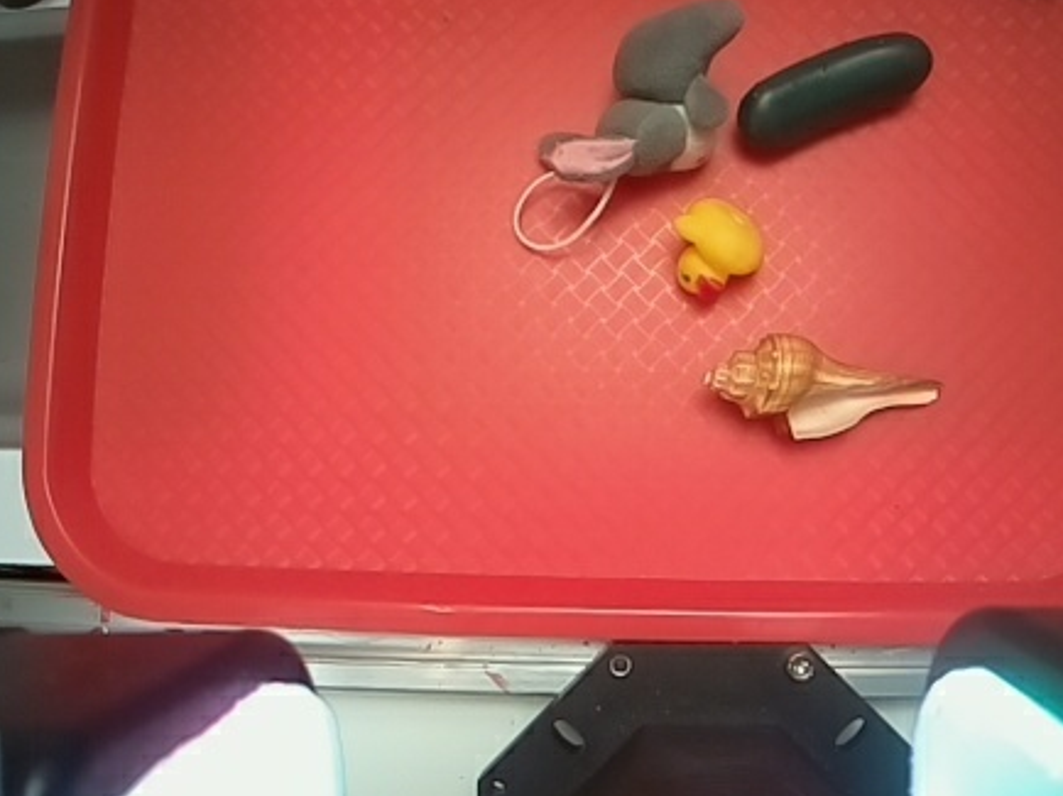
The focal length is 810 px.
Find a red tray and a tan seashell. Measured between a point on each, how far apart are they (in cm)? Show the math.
Red tray: pixel (287, 285), depth ≈ 32.8 cm
Tan seashell: pixel (809, 385), depth ≈ 28.9 cm
Gap in the image plane ≈ 20.6 cm
Depth gap = 32.8 - 28.9 = 3.9 cm
Distance = √(gap in the image plane² + depth gap²) = √(20.6² + 3.9²) = 21.0 cm
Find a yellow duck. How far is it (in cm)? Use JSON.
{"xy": [716, 243], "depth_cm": 29.6}
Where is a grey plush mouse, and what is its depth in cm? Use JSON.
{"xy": [652, 108], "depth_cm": 29.1}
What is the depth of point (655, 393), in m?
0.313
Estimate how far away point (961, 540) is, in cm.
30.2
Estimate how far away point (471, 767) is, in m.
0.312
